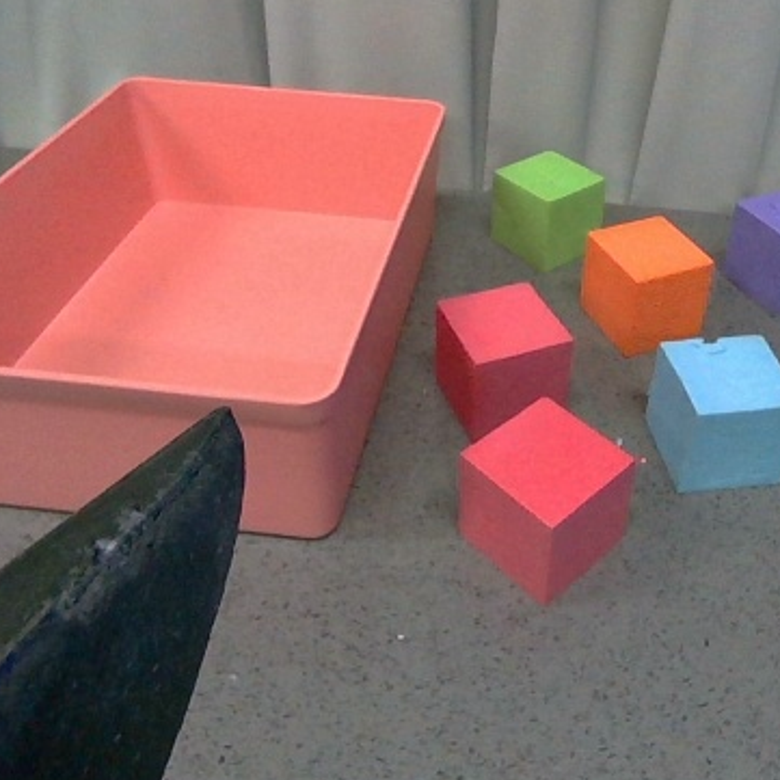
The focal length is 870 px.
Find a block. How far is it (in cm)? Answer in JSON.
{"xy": [545, 478], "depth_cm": 39.2}
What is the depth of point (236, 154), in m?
0.669
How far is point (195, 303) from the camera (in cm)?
58.4
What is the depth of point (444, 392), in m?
0.520
